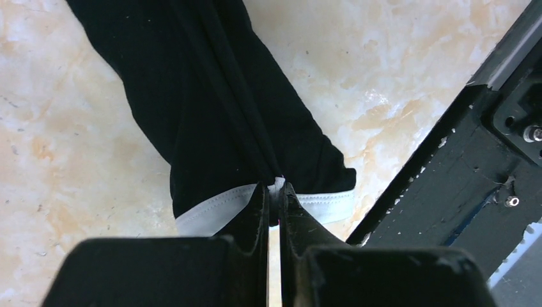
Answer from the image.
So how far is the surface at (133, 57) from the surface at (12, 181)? 4.3 inches
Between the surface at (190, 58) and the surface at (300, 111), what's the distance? 2.9 inches
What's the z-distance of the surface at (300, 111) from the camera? 6.9 inches
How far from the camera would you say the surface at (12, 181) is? 6.7 inches
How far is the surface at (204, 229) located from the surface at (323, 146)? 3.5 inches
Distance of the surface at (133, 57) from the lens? 6.3 inches
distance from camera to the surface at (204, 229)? 6.1 inches
